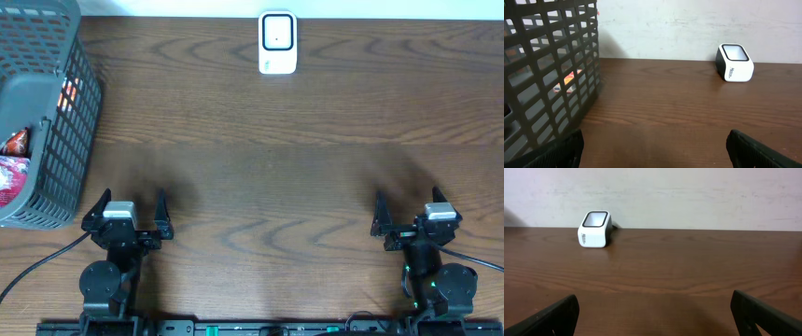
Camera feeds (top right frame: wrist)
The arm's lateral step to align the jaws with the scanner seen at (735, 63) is twenty-four centimetres to the right.
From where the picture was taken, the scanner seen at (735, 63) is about forty-five centimetres away.
